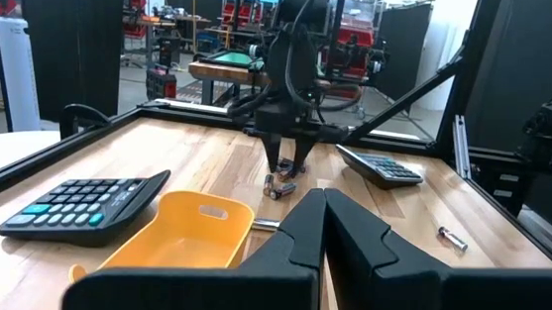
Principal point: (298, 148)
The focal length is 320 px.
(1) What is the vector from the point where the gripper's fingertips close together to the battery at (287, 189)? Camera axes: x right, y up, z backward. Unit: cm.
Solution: (-2.5, -4.6, -39.7)
